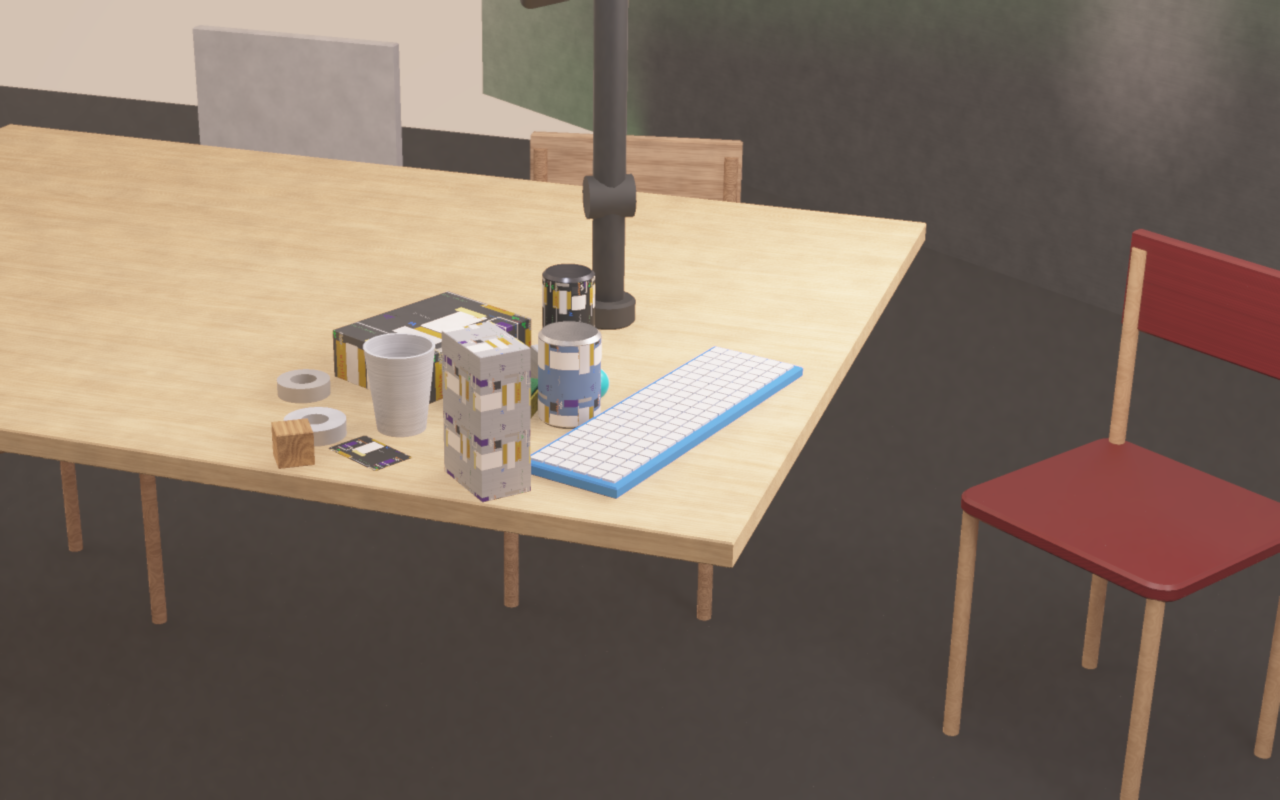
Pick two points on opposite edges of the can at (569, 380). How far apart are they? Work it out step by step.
True span: about 12.4 cm
Opposite edges: (569, 322), (569, 428)
Apparent span = 428 - 322 = 106 px
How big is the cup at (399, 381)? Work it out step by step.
True span: about 12.4 cm
Opposite edges: (399, 333), (399, 436)
Apparent span = 436 - 333 = 103 px
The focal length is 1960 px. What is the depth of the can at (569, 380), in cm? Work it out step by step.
Depth = focal length * true span / apparent span = 1960 * 12.4 / 106 = 229.3 cm
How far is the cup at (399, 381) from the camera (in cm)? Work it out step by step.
Depth = focal length * true span / apparent span = 1960 * 12.4 / 103 = 236.0 cm
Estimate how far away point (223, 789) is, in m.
3.24
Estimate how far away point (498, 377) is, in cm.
206.0
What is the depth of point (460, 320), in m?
2.44
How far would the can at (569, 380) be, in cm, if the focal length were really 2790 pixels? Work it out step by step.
Depth = focal length * true span / apparent span = 2790 * 12.4 / 106 = 326.4 cm
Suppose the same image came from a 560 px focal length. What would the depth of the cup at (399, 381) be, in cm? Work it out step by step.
Depth = focal length * true span / apparent span = 560 * 12.4 / 103 = 67.4 cm
